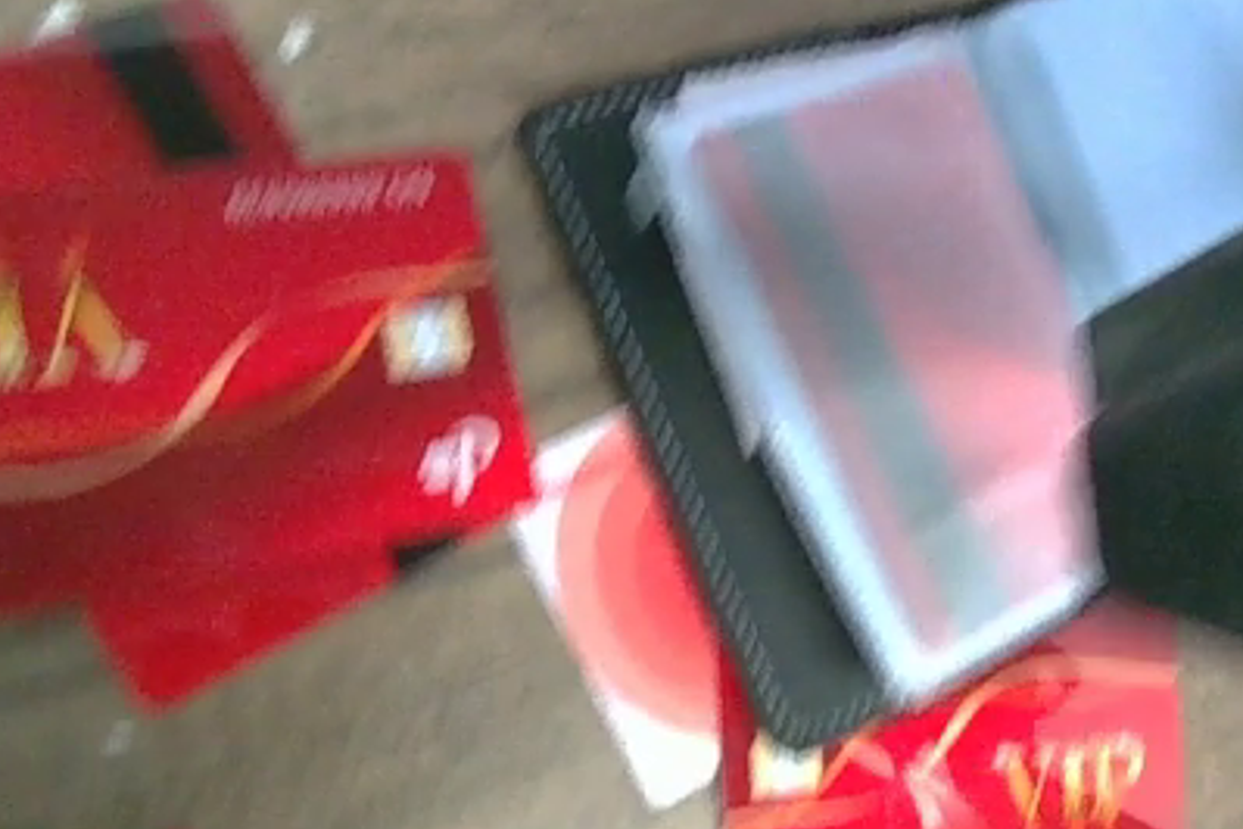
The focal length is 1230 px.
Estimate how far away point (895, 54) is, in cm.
19.7
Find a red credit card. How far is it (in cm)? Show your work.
Position in the image: (219, 372)
Edges: (130, 182), (180, 581)
Size in pixels = √((180 − 130)² + (581 − 182)²) = 402 px
True size ≈ 5.4 cm
Distance = focal length × true size ÷ size in pixels = 1230 × 5.4 ÷ 402 = 16.5 cm
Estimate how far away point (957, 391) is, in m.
0.192
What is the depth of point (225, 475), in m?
0.162
